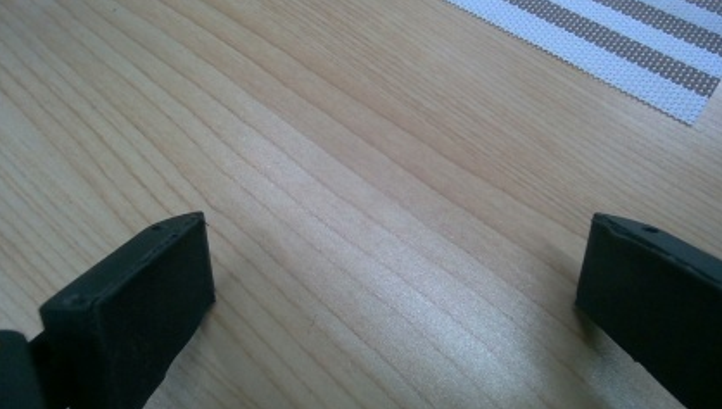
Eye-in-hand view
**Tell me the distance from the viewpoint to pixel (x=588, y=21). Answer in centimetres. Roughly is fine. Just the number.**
14

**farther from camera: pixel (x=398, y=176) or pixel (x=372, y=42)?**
pixel (x=372, y=42)

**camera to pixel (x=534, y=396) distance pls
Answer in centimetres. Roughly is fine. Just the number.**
9

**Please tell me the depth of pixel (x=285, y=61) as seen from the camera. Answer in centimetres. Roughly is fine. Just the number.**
13

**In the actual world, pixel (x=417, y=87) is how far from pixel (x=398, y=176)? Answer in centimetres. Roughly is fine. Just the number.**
4

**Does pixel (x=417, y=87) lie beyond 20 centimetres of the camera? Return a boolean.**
false

